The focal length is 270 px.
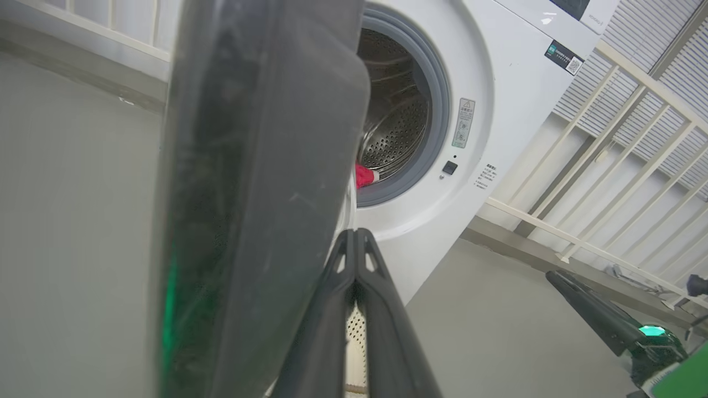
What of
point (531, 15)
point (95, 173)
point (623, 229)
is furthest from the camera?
point (623, 229)

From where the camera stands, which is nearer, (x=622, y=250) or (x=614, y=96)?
(x=614, y=96)

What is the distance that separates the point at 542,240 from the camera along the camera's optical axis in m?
1.672

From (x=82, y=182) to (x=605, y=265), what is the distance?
8.377 feet

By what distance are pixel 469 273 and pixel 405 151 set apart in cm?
83.4

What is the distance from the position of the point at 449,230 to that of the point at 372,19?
40.2 centimetres

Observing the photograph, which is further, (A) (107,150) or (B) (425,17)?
(A) (107,150)

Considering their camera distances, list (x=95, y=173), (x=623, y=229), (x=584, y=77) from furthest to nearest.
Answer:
1. (x=623, y=229)
2. (x=584, y=77)
3. (x=95, y=173)

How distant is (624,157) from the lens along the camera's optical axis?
130.1 cm

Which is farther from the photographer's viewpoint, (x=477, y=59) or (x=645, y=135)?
(x=645, y=135)

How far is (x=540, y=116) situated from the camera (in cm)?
44.6

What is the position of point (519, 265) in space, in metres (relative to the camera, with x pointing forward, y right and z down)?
(1.397, 0.874, 0.373)

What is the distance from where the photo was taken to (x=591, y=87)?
115.6 cm

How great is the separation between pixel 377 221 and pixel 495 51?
35.7cm

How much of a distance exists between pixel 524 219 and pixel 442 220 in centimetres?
123.1

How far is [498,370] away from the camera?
0.748 meters

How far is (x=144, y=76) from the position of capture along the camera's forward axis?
1169mm

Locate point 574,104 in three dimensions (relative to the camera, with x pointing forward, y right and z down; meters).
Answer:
(1.196, 1.018, -0.411)

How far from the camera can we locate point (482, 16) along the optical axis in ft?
1.254

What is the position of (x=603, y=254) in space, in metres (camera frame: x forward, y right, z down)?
(1.589, 1.528, 0.366)

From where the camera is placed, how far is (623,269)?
1639mm

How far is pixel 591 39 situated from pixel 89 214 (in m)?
1.065

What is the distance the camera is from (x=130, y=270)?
56.5cm
